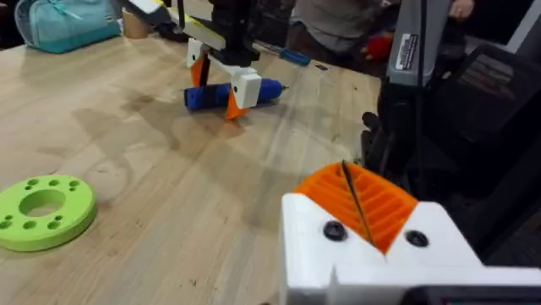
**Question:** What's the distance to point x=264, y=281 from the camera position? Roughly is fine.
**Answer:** About 31 centimetres.

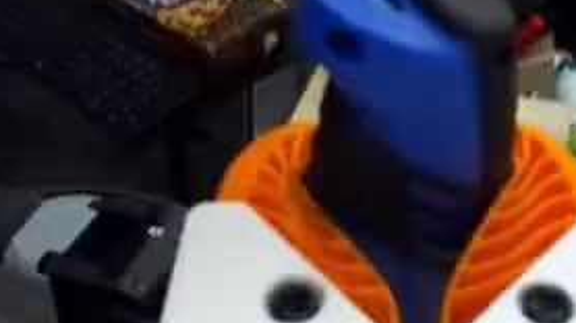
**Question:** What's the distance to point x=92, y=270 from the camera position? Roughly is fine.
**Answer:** About 42 centimetres.

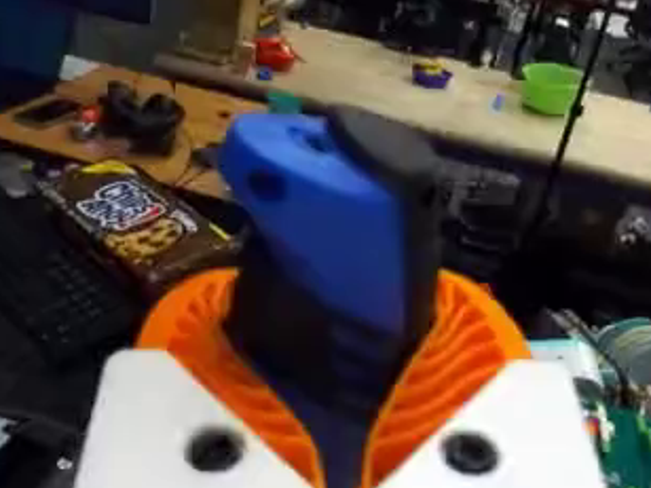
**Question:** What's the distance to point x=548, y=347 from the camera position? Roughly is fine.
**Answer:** About 105 centimetres.

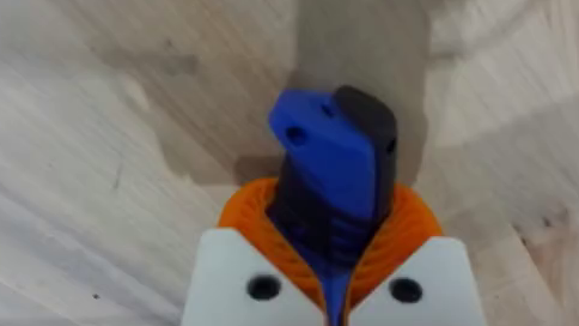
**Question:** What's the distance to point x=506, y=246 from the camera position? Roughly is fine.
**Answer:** About 24 centimetres.

